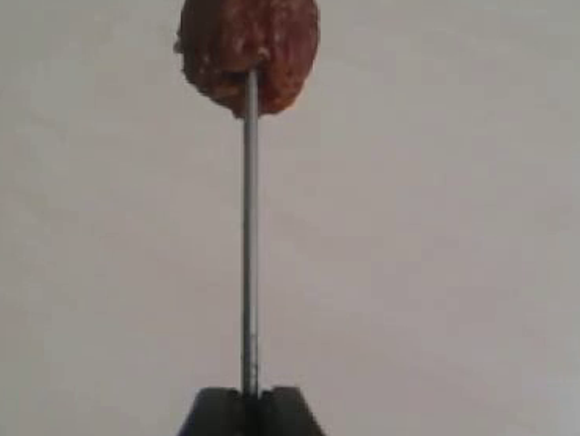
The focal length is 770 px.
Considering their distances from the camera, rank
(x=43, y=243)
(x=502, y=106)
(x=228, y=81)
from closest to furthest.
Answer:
(x=228, y=81) < (x=43, y=243) < (x=502, y=106)

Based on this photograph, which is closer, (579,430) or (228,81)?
(228,81)

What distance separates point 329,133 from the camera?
0.853 feet

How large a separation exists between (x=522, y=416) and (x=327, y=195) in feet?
0.330

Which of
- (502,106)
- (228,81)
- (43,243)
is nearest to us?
(228,81)

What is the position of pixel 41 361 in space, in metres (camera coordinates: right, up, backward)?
(-0.081, -0.047, -0.248)

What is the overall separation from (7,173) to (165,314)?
69mm

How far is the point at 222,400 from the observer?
0.109m

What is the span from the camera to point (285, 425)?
101 millimetres

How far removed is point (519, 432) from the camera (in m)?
0.270

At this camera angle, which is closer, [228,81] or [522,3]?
[228,81]

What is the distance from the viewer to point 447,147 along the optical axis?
26.5 cm

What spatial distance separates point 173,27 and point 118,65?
22 mm

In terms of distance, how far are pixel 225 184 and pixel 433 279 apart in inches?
3.03

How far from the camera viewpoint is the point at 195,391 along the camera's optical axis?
0.255 meters

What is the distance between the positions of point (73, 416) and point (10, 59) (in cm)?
11.7

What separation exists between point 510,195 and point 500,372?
0.060 m

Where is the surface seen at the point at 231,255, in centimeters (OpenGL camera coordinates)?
(-1.9, -1.3, -25.6)

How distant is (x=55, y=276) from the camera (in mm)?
249

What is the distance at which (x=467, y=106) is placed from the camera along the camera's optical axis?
26.6 cm

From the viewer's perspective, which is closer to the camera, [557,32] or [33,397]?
[33,397]

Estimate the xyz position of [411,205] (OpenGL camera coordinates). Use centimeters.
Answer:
(4.1, 0.4, -26.4)

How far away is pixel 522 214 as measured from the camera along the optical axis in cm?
26.9
